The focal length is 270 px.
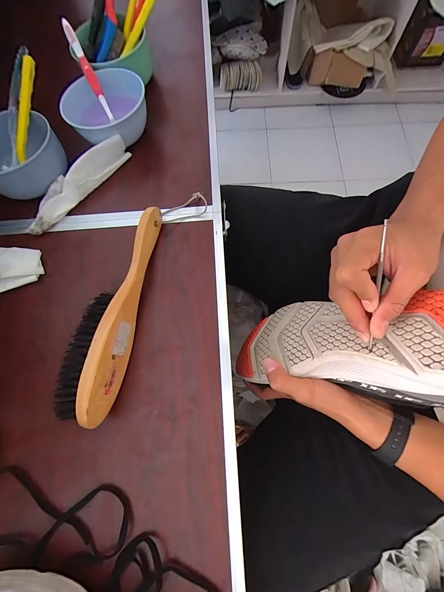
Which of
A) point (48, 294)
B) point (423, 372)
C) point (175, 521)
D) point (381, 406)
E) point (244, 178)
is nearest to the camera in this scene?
point (423, 372)

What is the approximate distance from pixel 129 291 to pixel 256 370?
0.576ft

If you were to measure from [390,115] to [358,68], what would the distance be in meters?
0.247

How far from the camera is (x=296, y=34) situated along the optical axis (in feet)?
3.312

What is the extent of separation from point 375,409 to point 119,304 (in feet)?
0.955

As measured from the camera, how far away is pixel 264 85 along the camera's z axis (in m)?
1.091

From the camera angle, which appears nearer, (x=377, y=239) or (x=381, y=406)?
(x=377, y=239)

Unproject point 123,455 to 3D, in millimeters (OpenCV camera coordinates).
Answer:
(-97, 158, 263)

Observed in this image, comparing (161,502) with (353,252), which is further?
(161,502)

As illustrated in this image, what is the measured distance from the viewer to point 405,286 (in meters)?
0.224

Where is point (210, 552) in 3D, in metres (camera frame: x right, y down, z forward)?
(-0.010, 0.224, 0.232)

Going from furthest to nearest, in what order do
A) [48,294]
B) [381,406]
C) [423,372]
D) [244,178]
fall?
[244,178], [48,294], [381,406], [423,372]

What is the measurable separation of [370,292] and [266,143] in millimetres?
1132

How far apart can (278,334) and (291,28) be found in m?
1.230

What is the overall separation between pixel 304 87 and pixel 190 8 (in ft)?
2.582

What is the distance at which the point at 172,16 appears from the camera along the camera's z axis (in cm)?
45.0

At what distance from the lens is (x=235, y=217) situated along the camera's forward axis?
15.64 inches

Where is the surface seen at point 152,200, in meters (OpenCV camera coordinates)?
(-0.092, -0.127, 0.353)

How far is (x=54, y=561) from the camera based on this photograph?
0.756ft

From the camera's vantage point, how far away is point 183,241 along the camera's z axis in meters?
0.327

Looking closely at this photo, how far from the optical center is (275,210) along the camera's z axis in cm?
39.8

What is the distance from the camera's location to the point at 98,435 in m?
0.269

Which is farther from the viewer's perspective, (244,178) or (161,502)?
(244,178)
